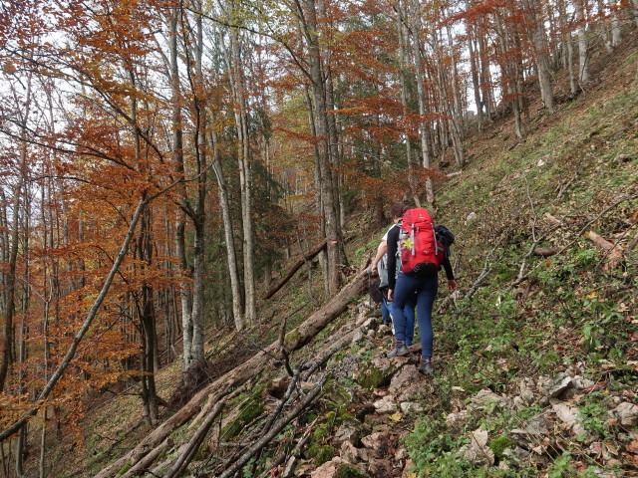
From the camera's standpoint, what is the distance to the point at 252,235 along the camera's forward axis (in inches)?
580

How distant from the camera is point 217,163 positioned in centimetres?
1391

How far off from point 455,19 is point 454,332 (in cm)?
1278

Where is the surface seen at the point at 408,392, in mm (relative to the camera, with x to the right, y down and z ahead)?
(971, 1677, 3643)

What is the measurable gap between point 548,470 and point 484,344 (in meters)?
1.83

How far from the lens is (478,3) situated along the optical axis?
12219 mm

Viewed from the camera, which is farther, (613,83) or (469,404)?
(613,83)

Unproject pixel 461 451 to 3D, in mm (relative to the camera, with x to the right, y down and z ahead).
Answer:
(1089, 1631, 2564)

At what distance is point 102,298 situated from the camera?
5.50m

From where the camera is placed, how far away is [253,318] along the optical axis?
13.8 meters

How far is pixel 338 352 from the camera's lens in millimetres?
5152

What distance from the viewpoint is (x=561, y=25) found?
1566 centimetres

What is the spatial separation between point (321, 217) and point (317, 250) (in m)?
3.74

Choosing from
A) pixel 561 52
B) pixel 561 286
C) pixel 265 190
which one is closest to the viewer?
pixel 561 286

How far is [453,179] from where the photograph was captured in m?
14.7

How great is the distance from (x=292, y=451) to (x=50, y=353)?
508 inches

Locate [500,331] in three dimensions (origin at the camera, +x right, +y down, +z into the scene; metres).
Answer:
(2.11, 1.07, 3.88)

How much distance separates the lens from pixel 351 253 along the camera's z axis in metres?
15.3

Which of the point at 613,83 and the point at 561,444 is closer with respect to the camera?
the point at 561,444

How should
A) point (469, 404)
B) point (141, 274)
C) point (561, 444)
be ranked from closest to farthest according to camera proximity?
1. point (561, 444)
2. point (469, 404)
3. point (141, 274)

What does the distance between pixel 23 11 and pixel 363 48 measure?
7.61 metres

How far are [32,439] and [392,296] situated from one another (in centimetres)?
2111
